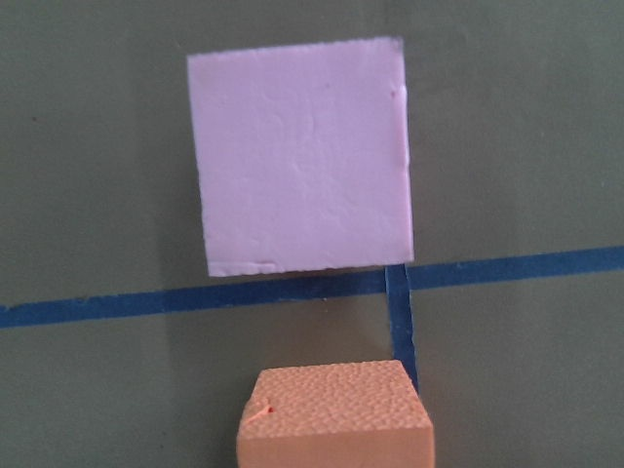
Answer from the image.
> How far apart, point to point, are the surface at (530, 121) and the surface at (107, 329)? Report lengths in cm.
19.0 centimetres
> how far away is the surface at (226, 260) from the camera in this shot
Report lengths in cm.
12.9 centimetres
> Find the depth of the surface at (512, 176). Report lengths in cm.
18.0 centimetres
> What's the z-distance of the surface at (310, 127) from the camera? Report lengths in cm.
12.4 centimetres
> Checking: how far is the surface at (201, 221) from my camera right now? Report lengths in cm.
18.2 centimetres
